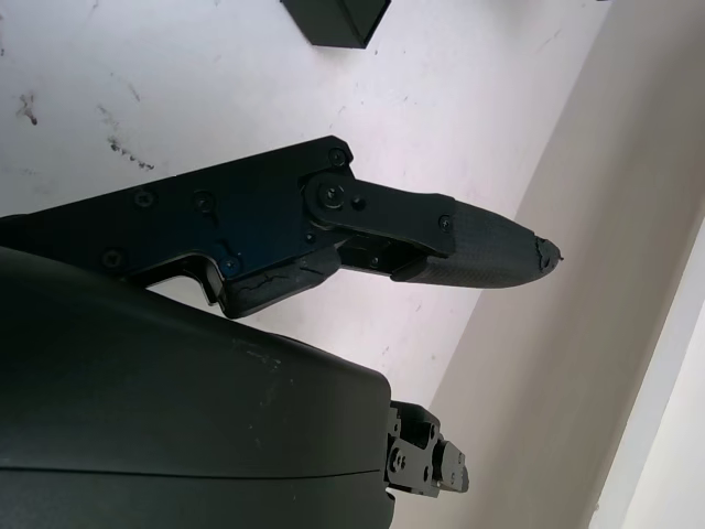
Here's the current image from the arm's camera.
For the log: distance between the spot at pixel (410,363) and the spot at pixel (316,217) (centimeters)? Roughly 45.1cm.
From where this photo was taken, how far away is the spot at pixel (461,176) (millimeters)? Close to 487mm.
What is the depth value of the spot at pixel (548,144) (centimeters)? The spot at pixel (548,144) sits about 75.5cm away.
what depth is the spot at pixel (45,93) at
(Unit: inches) It's 6.1in away.
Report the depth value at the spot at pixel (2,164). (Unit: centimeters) It's about 15.1cm away.
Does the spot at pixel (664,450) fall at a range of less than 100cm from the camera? Yes
